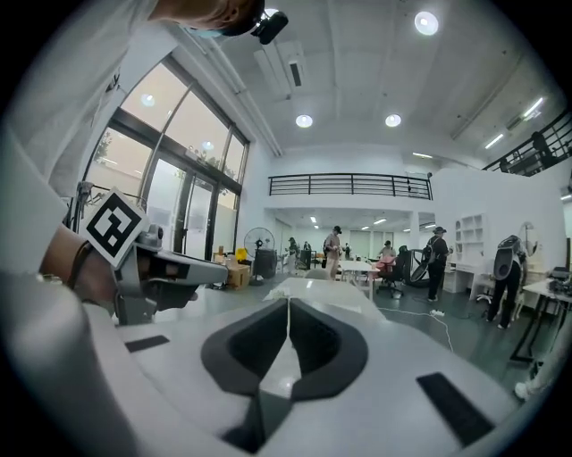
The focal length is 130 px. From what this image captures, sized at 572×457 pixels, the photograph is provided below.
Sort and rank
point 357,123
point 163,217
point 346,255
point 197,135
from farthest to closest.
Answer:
point 346,255 → point 357,123 → point 197,135 → point 163,217

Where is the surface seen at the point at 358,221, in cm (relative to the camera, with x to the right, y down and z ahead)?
(299.0, -40.0, 539.8)

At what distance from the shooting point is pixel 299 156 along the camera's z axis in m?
4.927

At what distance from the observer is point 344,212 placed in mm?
4719

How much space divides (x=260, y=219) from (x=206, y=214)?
1.957 meters

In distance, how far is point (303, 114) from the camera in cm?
371.8

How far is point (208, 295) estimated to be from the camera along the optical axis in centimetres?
218.7

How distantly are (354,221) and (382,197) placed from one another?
5.708 feet

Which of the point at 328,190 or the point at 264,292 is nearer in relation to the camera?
the point at 264,292

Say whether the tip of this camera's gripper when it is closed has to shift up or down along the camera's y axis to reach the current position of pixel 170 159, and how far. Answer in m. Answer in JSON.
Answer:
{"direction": "up", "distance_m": 1.369}

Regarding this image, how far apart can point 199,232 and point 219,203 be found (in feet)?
3.076

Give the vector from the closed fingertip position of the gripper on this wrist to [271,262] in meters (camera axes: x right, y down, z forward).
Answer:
(-0.517, 0.892, 3.820)

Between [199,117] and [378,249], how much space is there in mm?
7379

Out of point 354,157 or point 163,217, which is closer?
point 163,217

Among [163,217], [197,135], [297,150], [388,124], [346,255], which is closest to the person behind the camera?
[163,217]

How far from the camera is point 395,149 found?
396.6 centimetres

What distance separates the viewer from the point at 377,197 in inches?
156.69

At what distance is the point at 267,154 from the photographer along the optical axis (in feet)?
15.581

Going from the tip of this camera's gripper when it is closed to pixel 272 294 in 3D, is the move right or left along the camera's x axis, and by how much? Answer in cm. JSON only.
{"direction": "left", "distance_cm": 9.0}

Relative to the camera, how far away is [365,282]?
357.5cm

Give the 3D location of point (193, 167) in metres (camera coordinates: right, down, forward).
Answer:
(-2.003, -1.343, 2.338)

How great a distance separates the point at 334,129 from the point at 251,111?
296.7 cm

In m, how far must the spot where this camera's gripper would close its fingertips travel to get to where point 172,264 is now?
0.136

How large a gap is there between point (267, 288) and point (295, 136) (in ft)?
17.797

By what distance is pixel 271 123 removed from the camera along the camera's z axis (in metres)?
4.125

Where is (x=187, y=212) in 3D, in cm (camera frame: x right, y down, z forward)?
(-206.1, -37.1, 235.2)

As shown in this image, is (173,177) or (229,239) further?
(229,239)
